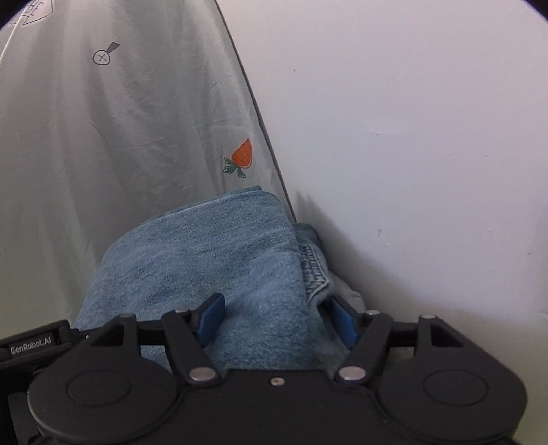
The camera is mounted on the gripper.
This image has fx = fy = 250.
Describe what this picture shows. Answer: A crumpled blue denim-like fabric sits behind black gripper parts, with a pale printed cloth hanging behind it and a plain white wall on the right.
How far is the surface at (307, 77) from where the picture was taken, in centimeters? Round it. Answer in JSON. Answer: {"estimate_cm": 14}
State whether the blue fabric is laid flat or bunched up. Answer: Bunched up
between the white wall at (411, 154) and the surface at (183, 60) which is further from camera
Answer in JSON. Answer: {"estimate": "surface at (183, 60)"}
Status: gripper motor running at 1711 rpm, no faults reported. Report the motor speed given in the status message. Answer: The gripper motor is running at 1711 rpm.
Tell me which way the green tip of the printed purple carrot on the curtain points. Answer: The printed carrot is orange, not purple; its green leaves point down.
